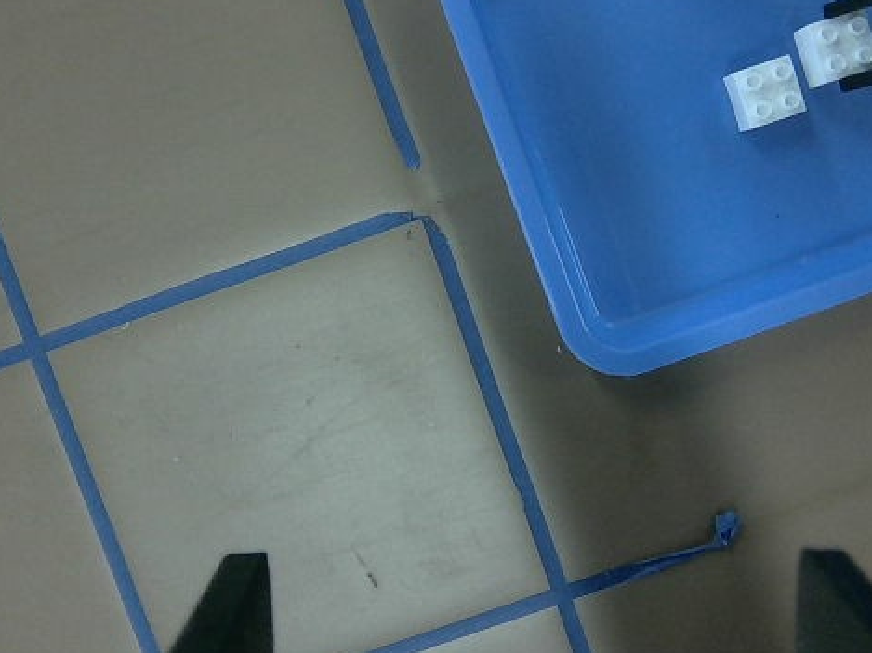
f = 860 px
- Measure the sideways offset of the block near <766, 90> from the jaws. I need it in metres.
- Right: 0.145 metres.
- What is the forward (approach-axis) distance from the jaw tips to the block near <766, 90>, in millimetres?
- About 321 millimetres.
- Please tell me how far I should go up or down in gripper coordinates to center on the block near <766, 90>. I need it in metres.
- Up: 0.109 metres.
